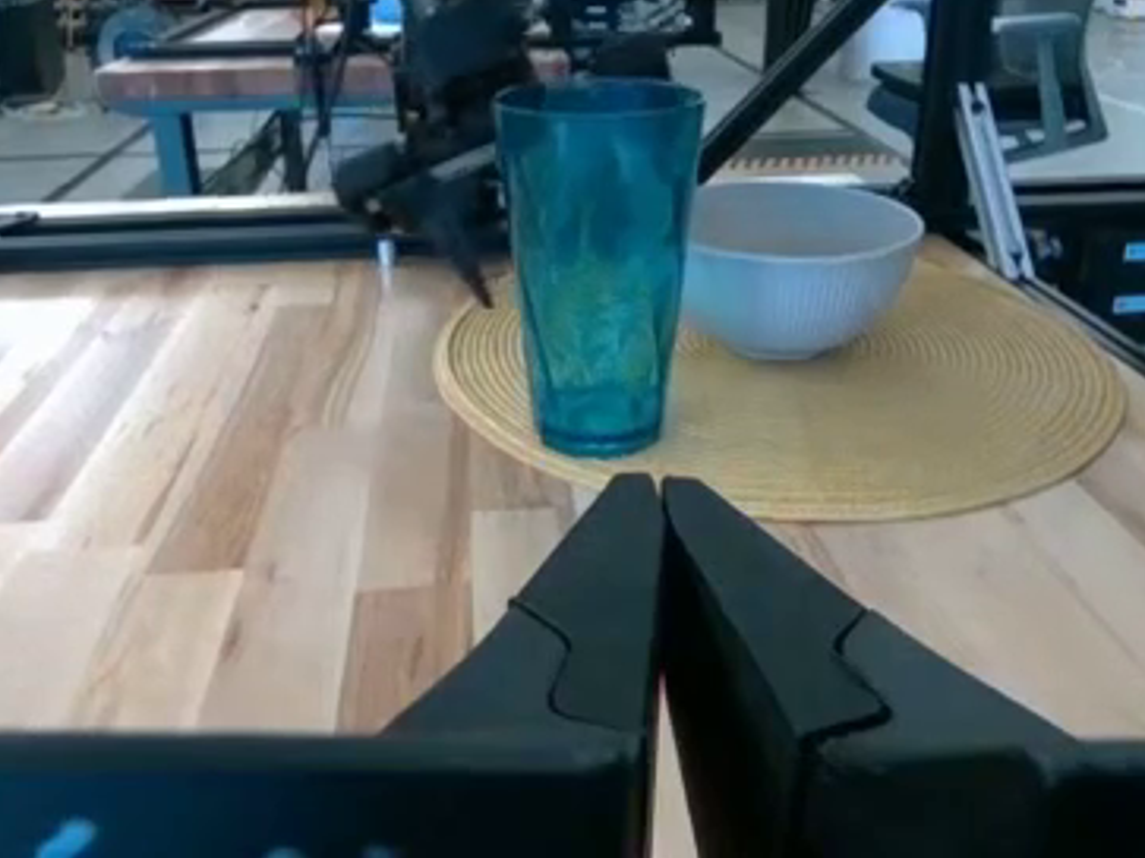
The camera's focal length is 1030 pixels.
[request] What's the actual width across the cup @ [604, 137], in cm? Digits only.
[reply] 7.2
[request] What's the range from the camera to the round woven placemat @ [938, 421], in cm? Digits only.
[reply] 50.7
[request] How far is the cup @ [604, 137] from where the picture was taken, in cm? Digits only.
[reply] 40.8
